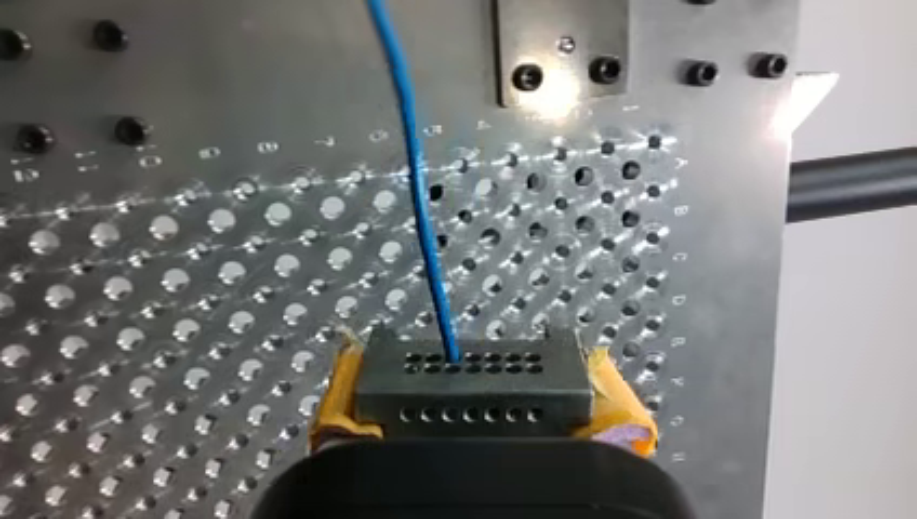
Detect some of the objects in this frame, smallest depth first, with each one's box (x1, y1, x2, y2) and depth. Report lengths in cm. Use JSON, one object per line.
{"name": "black bolt", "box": [0, 28, 32, 61], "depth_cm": 20.9}
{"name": "black bolt", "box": [93, 19, 130, 52], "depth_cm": 21.4}
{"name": "black bolt", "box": [15, 123, 56, 156], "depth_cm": 21.8}
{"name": "black bolt", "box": [115, 117, 151, 147], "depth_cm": 22.3}
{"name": "metal bracket plate", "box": [493, 0, 629, 106], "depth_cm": 24.1}
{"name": "black bolt", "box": [513, 63, 543, 91], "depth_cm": 24.2}
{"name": "black bolt", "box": [588, 56, 623, 84], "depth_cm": 24.6}
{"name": "black bolt", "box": [686, 61, 720, 86], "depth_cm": 25.8}
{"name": "black bolt", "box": [753, 54, 789, 78], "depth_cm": 26.1}
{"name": "black rod", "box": [787, 147, 917, 223], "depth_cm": 32.2}

